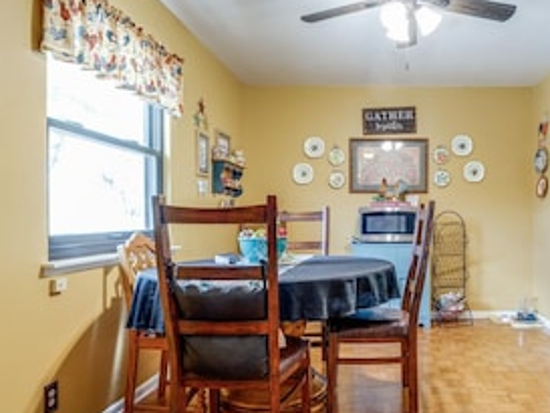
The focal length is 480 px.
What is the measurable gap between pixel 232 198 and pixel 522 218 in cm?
295

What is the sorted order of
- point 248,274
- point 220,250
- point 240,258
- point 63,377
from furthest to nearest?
point 220,250 → point 240,258 → point 63,377 → point 248,274

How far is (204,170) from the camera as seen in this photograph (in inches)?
159

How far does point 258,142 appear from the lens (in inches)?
204

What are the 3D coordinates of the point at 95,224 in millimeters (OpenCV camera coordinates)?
(-891, 106, 2808)

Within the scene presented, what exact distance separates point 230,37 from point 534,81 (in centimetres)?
295

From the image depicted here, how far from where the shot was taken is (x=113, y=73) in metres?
2.63

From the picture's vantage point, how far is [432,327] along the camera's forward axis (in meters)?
4.33

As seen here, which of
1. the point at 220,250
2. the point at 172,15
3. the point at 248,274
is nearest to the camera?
the point at 248,274

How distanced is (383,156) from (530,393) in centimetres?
288

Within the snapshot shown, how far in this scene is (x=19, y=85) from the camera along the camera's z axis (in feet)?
7.09

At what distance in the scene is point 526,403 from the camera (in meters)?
2.40

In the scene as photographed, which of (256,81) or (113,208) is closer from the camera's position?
(113,208)

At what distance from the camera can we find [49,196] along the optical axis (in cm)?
236

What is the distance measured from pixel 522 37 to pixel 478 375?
251 centimetres

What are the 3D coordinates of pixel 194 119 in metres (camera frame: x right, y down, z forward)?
(-0.54, -0.64, 3.88)

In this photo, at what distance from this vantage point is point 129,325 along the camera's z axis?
2.41m

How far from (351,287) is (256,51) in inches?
104

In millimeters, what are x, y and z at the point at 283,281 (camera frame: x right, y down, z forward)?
(60, 319, 2054)

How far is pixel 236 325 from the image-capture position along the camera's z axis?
6.01ft

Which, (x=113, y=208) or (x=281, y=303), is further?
(x=113, y=208)

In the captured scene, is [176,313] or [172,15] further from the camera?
[172,15]

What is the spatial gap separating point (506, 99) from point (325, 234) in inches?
115
